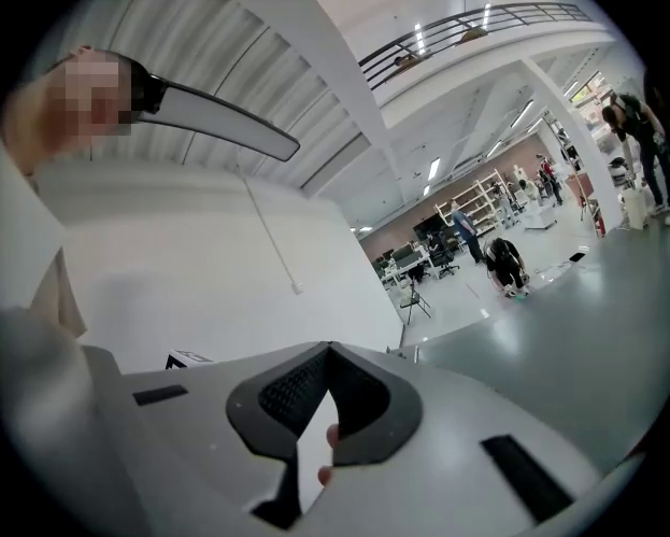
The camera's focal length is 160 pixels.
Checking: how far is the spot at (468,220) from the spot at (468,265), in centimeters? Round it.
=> That's roughly 132 cm.
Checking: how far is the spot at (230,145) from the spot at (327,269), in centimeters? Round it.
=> That's roughly 152 cm.
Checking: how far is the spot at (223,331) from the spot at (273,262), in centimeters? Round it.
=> That's roughly 65 cm.
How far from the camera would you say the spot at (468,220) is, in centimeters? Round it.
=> I'd estimate 319 cm.
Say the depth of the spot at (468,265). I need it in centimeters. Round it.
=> Roughly 379 cm from the viewpoint.
